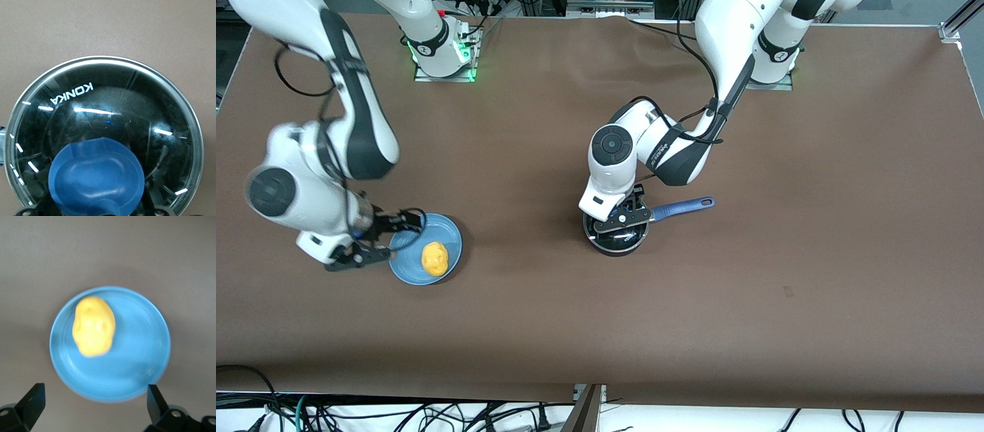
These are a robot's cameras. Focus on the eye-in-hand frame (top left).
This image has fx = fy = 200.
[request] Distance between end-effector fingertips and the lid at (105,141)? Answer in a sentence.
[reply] The gap between the jaw tips and the lid at (105,141) is about 5.7 centimeters.
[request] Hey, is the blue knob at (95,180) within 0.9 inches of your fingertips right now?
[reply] No.
